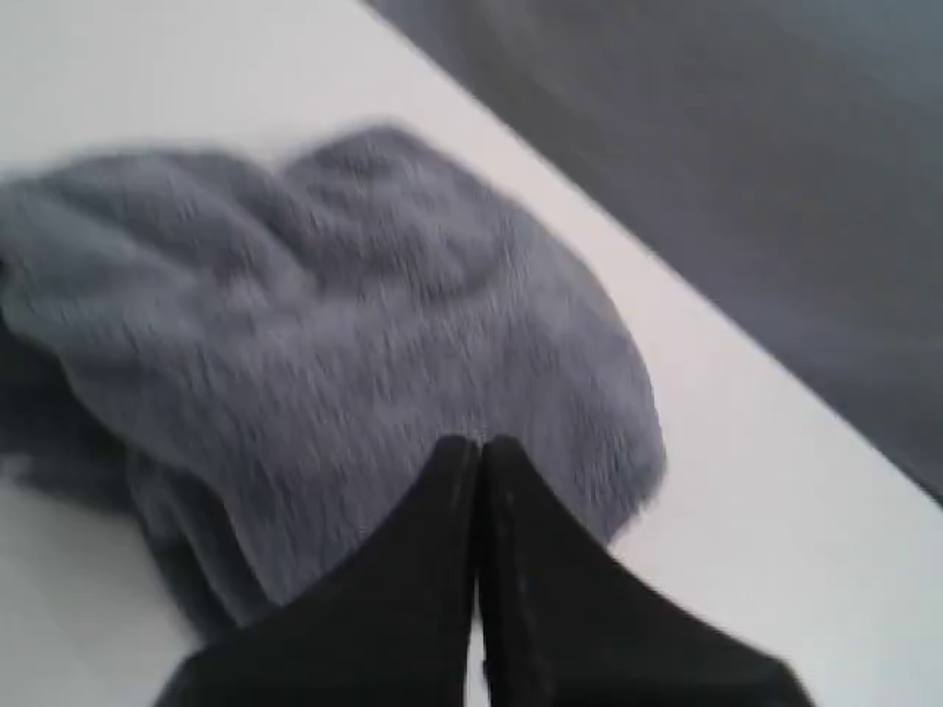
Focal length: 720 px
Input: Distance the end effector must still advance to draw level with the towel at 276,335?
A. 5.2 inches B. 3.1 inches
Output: B.
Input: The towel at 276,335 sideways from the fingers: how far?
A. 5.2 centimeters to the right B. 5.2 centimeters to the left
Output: B.
